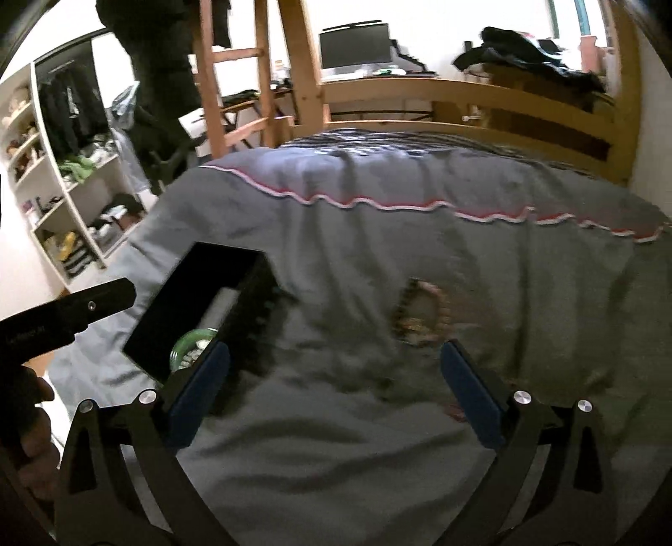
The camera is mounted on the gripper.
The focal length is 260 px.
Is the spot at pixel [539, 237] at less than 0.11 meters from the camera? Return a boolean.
False
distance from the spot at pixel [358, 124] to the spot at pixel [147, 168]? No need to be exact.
1.16 meters.
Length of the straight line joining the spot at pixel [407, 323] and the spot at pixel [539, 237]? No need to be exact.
0.22 meters.
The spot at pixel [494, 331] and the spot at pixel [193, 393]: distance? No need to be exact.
0.25 meters.
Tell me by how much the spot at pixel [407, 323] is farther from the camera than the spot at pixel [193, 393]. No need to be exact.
0.17 meters.
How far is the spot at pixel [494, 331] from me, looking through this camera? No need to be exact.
0.21 meters.
